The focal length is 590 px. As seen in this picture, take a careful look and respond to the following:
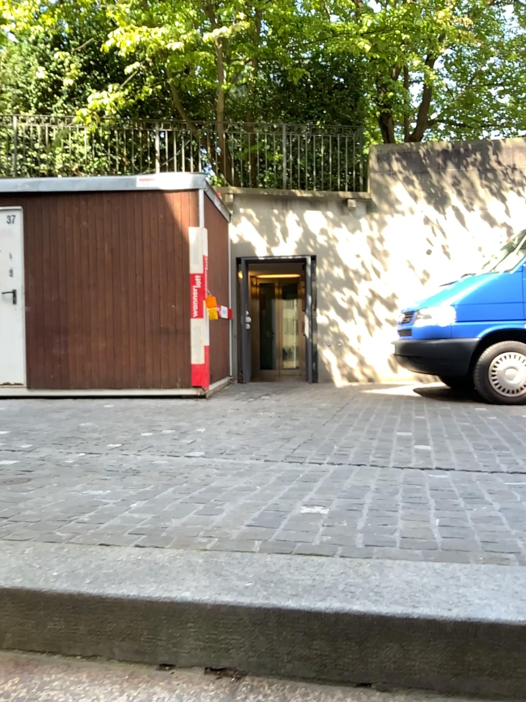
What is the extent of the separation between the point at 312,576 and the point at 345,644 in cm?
18

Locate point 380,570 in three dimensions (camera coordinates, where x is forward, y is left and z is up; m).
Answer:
(1.41, -0.28, -0.53)

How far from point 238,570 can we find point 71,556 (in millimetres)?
466

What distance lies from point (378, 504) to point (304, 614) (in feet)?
2.97

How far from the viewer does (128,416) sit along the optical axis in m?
4.88

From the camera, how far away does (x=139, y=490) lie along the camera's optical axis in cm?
233

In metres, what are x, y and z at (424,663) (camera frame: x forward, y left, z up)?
(1.19, -0.33, -0.64)

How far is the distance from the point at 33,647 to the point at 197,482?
3.75 ft

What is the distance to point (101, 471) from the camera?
276 cm

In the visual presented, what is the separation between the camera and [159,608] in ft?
4.29

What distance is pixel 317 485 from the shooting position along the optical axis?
8.00ft

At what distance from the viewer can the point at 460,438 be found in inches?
147

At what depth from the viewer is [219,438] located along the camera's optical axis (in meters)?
3.77

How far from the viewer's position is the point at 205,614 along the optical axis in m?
1.28

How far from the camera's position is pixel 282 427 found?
425 cm

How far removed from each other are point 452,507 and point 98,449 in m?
2.12

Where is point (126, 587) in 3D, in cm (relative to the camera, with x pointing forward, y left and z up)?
(137, 32, -55)

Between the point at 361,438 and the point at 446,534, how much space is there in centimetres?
213
